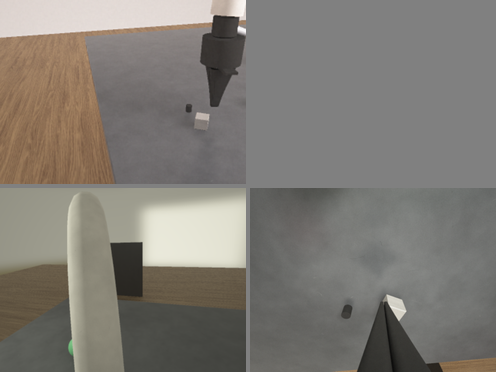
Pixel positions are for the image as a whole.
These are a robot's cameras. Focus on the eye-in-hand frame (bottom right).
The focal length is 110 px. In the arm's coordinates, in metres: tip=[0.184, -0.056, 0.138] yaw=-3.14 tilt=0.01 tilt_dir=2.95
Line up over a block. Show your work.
Block: pixel (396, 306)
Going straight down, the gripper lands at: (381, 287)
Offset right in the picture ≈ 0.019 m
Offset up in the picture ≈ -0.016 m
Picture right, in the arm's axes = (cos(yaw), sin(yaw)) = (cos(-3.14), sin(-3.14)) = (-1.000, -0.002)
Picture up, in the arm's axes = (-sin(yaw), cos(yaw)) = (0.002, -1.000)
Move = offset right × picture right + offset up × picture up = 0.019 × (-1.000, -0.002) + (-0.016) × (0.002, -1.000) = (-0.019, 0.016) m
New position = tip + move = (0.184, -0.056) + (-0.019, 0.016) = (0.165, -0.040) m
Distance to move = √((-0.019)² + 0.016²) = 0.025 m
Lined up before moving (within 0.02 m)? 0.025 ≥ 0.02, so no
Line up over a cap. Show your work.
Cap: pixel (346, 311)
Going straight down, the gripper lands at: (381, 287)
Offset right in the picture ≈ -0.052 m
Offset up in the picture ≈ -0.032 m
Picture right, in the arm's axes = (cos(yaw), sin(yaw)) = (cos(-3.14), sin(-3.14)) = (-1.000, -0.002)
Picture up, in the arm's axes = (-sin(yaw), cos(yaw)) = (0.002, -1.000)
Move = offset right × picture right + offset up × picture up = -0.052 × (-1.000, -0.002) + (-0.032) × (0.002, -1.000) = (0.052, 0.032) m
New position = tip + move = (0.184, -0.056) + (0.052, 0.032) = (0.236, -0.024) m
Distance to move = √(0.052² + 0.032²) = 0.061 m
Lined up before moving (within 0.02 m)? 0.061 ≥ 0.02, so no
